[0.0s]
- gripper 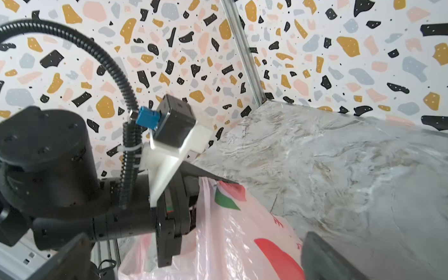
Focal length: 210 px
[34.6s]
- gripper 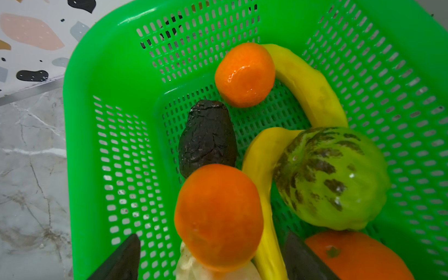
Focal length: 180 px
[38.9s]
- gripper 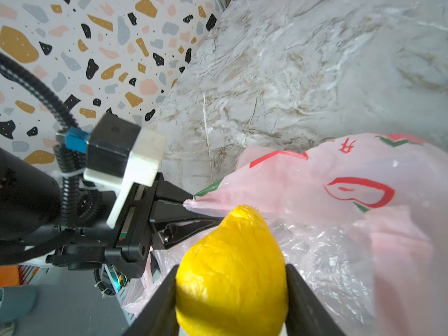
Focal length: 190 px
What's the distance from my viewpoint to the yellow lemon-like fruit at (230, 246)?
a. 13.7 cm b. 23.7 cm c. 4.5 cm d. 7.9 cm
d
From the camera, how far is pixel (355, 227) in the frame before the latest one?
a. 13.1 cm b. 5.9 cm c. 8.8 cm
a
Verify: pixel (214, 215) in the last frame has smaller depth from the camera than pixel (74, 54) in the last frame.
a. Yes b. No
a
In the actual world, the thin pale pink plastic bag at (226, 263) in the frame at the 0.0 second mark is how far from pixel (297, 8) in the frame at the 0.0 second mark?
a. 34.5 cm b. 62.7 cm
b
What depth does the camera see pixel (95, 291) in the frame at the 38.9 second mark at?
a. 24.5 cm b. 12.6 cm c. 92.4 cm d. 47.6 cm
d
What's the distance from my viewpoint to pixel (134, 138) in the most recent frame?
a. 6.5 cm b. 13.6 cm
b
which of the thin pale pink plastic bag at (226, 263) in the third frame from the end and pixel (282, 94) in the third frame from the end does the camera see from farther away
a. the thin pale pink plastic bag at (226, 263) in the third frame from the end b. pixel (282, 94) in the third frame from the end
b
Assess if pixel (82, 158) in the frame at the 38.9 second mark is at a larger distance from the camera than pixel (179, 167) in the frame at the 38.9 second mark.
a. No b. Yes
a
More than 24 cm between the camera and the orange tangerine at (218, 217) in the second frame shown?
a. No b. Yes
a
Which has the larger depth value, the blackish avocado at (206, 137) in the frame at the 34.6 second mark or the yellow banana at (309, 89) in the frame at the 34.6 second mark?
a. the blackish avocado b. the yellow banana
b
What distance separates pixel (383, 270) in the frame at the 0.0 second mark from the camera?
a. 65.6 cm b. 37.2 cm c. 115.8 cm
b
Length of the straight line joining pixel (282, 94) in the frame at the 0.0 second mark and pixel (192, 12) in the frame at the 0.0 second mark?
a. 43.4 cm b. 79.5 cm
a
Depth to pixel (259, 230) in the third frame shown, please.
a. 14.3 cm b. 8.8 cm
b
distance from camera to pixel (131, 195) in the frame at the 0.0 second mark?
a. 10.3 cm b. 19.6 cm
b
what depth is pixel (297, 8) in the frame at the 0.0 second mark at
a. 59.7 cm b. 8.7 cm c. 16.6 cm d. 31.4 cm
a
